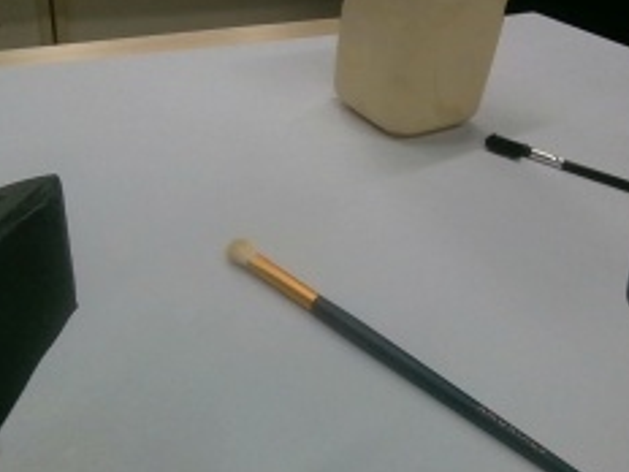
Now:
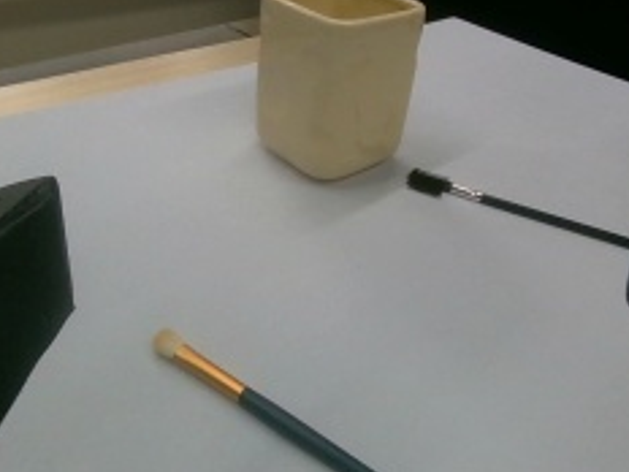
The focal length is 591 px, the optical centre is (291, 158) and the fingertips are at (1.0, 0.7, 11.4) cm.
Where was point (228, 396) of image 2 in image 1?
[300, 303]
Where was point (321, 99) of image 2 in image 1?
[405, 46]
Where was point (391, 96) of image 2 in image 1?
[476, 52]
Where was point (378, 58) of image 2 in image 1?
[467, 9]
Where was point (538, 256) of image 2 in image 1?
[622, 220]
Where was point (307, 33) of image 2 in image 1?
out of view
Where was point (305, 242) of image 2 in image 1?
[379, 186]
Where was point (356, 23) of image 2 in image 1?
out of view
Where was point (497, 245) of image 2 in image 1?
[578, 206]
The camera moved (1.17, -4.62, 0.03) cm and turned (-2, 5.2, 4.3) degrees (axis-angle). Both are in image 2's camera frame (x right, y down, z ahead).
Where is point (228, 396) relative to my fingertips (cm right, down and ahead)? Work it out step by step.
Match in image 1: (300, 303)
Lens distortion: small
Without the rotation = (300, 303) rotated by (2, -5.2, -4.3) degrees = (256, 282)
Disparity in y = 282 − 396 = -114 px
Pixels from centre = 282 − 158 = 124 px
Depth = (focal length × move down − pixels from centre × move ahead) ÷ disparity = (591 × (-4.62) − 124 × 0.03) ÷ (-114) = (-2730.42 − 3.72) ÷ (-114) = -2734.14 ÷ (-114) = 24.0 cm
Right of the camera = (x − centre x) × depth ÷ focal length = (228 − 291) × 24.0 ÷ 591 = -2.6 cm
Down from the camera = (y − centre y) × depth ÷ focal length = (396 − 158) × 24.0 ÷ 591 = 9.7 cm
Offset = (right, down, depth) − fingertips = (-2.6, 9.7, 24.0) − (1.0, 0.7, 11.4) = (-3.6, 9.0, 12.6) cm
Would the fingertips close on that exact spot? no
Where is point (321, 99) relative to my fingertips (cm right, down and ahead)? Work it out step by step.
Match in image 1: (405, 46)
Lens distortion: small
Without the rotation = (405, 46) rotated by (2, -5.2, -4.3) degrees = (341, 20)
Disparity in y = 20 − 99 = -79 px
Pixels from centre = 20 − 158 = -138 px
Depth = (focal length × move down − pixels from centre × move ahead) ÷ disparity = (591 × (-4.62) − (-138) × 0.03) ÷ (-79) = (-2730.42 − (-4.14)) ÷ (-79) = -2726.28 ÷ (-79) = 34.5 cm
Right of the camera = (x − centre x) × depth ÷ focal length = (321 − 291) × 34.5 ÷ 591 = 1.8 cm
Down from the camera = (y − centre y) × depth ÷ focal length = (99 − 158) × 34.5 ÷ 591 = -3.4 cm
Offset = (right, down, depth) − fingertips = (1.8, -3.4, 34.5) − (1.0, 0.7, 11.4) = (0.8, -4.1, 23.1) cm
Would the fingertips close on that exact spot? no
